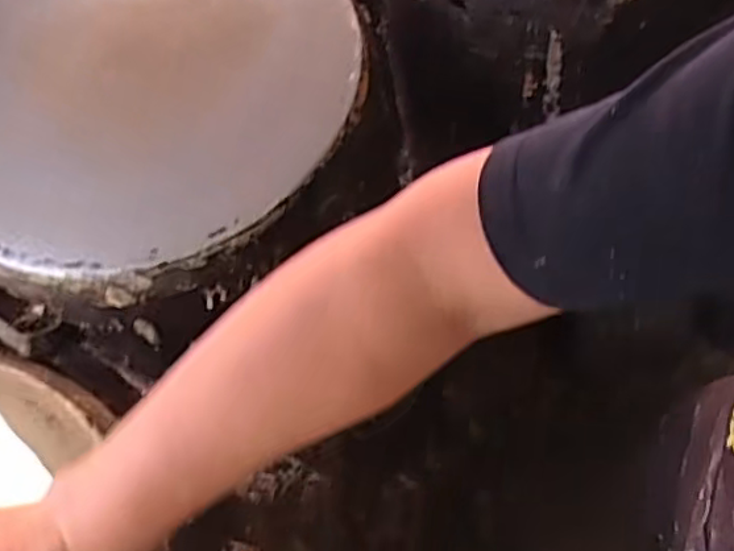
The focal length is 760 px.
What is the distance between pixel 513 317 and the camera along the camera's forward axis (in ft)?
1.07

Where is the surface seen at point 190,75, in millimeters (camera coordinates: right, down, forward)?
(-143, -169, 673)

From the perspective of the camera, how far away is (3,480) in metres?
0.49

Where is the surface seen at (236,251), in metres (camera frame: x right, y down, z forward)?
(-0.094, -0.018, 0.597)

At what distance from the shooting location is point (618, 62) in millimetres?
716

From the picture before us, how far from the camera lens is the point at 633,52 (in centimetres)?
70.7

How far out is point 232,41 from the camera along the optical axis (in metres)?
0.67

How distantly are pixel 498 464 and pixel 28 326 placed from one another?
825 mm

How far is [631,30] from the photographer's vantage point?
678 mm

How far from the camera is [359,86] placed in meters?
0.64

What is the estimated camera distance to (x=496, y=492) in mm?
1278

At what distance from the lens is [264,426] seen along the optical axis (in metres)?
0.34

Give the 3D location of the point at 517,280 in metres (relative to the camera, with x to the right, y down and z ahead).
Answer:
(0.060, 0.002, 0.293)

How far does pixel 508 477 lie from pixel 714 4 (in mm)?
848

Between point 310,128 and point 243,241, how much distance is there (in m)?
0.13
